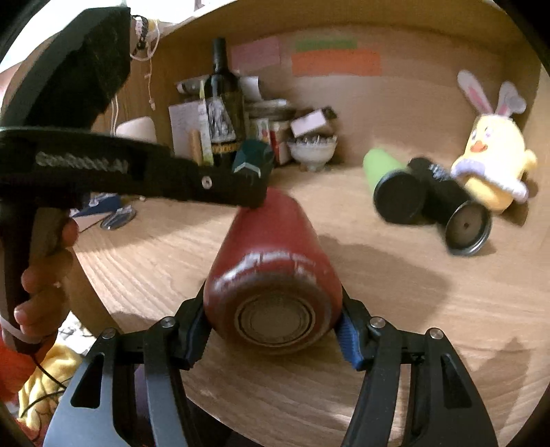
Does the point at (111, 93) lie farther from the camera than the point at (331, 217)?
No.
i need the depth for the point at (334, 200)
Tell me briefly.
Roughly 287 mm.
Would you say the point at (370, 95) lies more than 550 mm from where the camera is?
No.
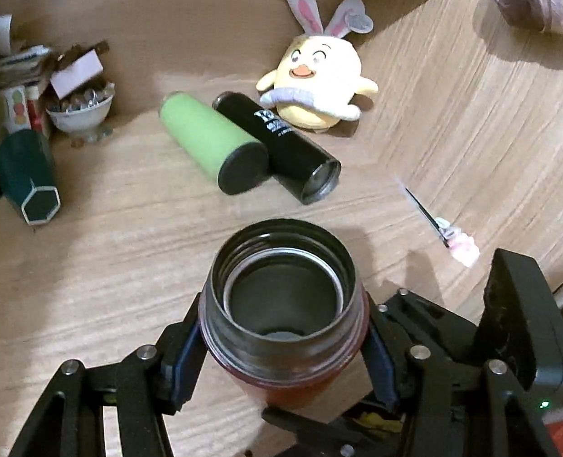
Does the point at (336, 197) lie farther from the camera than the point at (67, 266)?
Yes.
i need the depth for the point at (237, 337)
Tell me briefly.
Roughly 80 mm.
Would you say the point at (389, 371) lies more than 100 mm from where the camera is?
No.
